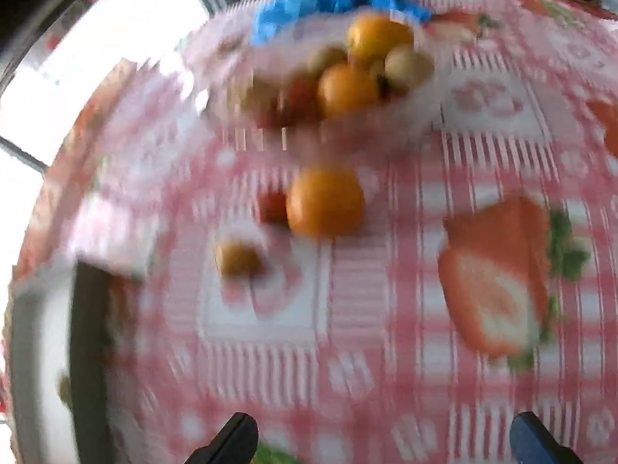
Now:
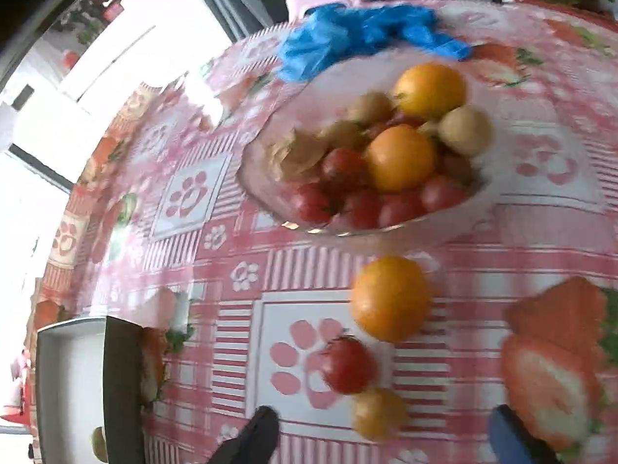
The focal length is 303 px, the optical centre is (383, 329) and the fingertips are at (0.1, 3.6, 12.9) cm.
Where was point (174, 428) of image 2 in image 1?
[132, 357]
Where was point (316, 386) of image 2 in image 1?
[261, 298]
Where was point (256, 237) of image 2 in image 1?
[216, 172]
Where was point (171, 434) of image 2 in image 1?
[129, 364]
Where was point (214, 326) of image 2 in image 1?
[174, 255]
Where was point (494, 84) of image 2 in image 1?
[448, 41]
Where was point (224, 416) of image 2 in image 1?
[178, 334]
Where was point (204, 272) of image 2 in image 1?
[169, 208]
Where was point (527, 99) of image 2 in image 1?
[479, 53]
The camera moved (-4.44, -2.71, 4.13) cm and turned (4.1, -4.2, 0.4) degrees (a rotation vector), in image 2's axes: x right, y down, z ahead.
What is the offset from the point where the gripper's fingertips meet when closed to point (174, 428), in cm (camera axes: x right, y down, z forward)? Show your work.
In image 1: (132, 357)
Lens distortion: too large to triangulate
Depth ≈ 14.0 cm
Right of the camera ≈ -12.4 cm
Down from the camera ≈ 5.9 cm
From the fingertips = (right, down, depth) - fingertips = (-12.4, 5.9, 14.0) - (0.1, 3.6, 12.9) = (-12.5, 2.3, 1.1) cm
Between the fingers? no
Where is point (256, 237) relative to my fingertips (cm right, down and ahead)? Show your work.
In image 1: (216, 172)
Lens distortion: too large to triangulate
Depth ≈ 15.2 cm
Right of the camera ≈ -7.1 cm
Down from the camera ≈ -5.1 cm
From the fingertips = (right, down, depth) - fingertips = (-7.1, -5.1, 15.2) - (0.1, 3.6, 12.9) = (-7.2, -8.7, 2.3) cm
Between the fingers? no
